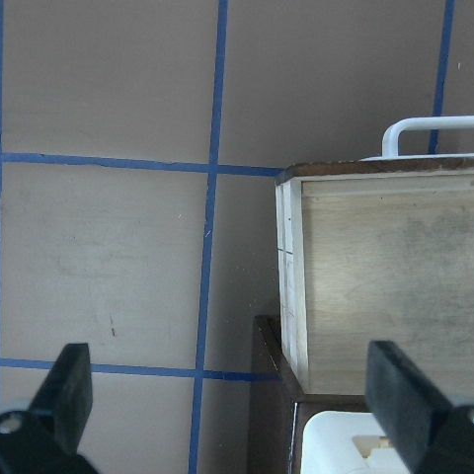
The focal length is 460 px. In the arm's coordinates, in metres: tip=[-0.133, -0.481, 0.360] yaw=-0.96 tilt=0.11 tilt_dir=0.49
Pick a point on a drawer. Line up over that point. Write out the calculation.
Drawer: pixel (405, 287)
Where the gripper would land: (209, 238)
Gap right in the image: about 0.166 m
Gap up in the image: about -0.032 m
Image right, in the arm's axes = (cos(yaw), sin(yaw)) = (cos(-0.96), sin(-0.96)) = (0.574, -0.819)
Image up, in the arm's axes = (-sin(yaw), cos(yaw)) = (0.819, 0.574)
Move = gap right * image right + gap up * image up = 0.166 * (0.574, -0.819) + (-0.032) * (0.819, 0.574) = (0.069, -0.154) m
Target = tip + move = (-0.133, -0.481) + (0.069, -0.154) = (-0.064, -0.635) m
Distance to move = sqrt(0.069^2 + (-0.154)^2) = 0.169 m
Lined up before moving (within 0.02 m)? 0.169 >= 0.02, so no
